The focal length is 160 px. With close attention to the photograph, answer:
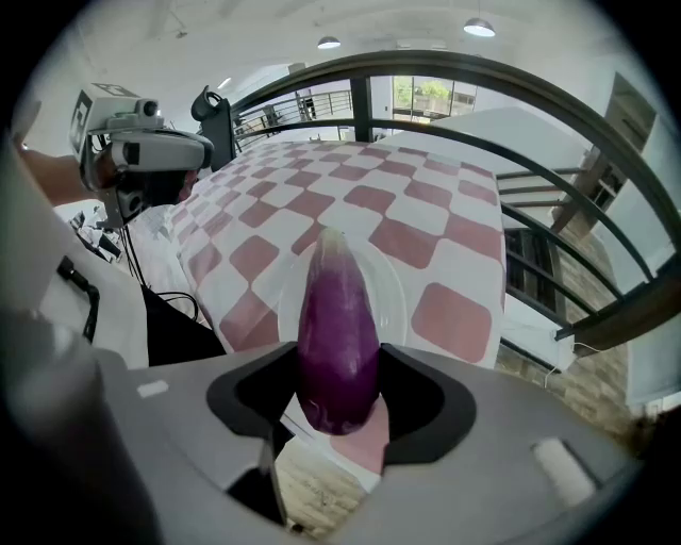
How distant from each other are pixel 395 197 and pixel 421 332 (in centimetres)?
22.4

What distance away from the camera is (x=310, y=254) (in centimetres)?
19.7

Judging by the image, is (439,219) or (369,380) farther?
(439,219)

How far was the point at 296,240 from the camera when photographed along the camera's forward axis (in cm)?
23.6

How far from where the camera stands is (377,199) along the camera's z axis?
0.871 ft

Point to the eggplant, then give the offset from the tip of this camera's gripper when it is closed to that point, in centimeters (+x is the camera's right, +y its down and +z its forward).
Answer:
[338,344], offset (0.5, -1.0, -2.1)

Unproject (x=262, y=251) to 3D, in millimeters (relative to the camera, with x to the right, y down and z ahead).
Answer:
(-122, -25, 233)

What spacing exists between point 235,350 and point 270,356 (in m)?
0.120

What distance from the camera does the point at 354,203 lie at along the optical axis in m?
0.266

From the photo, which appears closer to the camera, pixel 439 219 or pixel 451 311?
pixel 451 311

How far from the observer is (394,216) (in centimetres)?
23.6

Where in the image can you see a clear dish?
(391, 284)

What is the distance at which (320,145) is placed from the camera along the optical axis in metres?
0.488

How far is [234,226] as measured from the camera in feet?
0.936

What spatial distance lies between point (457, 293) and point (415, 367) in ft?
0.427

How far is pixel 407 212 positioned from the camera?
0.238 m

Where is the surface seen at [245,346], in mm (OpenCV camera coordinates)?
(-109, 89, 156)

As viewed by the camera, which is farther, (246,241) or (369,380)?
(246,241)

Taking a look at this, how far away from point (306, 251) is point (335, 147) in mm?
451
